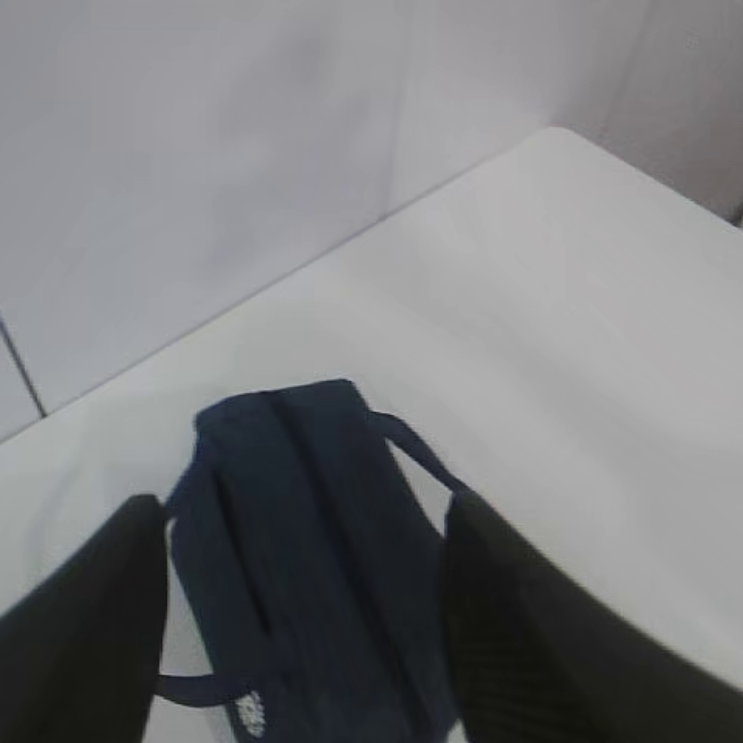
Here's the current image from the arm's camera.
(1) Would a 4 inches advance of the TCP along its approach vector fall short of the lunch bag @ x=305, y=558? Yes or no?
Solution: yes
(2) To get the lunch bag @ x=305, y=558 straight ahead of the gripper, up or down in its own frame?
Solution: down
